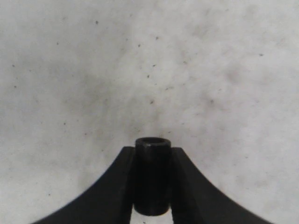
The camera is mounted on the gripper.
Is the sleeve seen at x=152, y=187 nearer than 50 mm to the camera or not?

no

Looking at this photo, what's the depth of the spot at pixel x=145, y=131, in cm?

The spot at pixel x=145, y=131 sits about 14.3 cm away.

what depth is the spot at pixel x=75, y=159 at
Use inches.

Maybe 5.3 in.

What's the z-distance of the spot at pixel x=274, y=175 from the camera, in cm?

That's 16.6 cm.

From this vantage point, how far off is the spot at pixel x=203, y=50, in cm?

14.6 cm, roughly.

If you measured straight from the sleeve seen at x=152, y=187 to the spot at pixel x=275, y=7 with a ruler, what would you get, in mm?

I get 139 mm.

